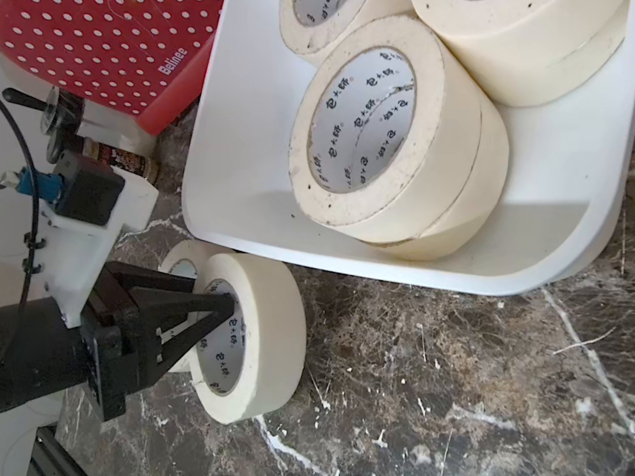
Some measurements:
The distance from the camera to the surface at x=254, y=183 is 17.1in.
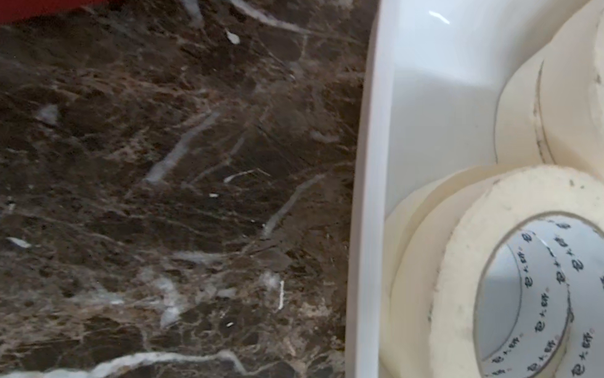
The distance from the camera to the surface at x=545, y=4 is 8.5in.
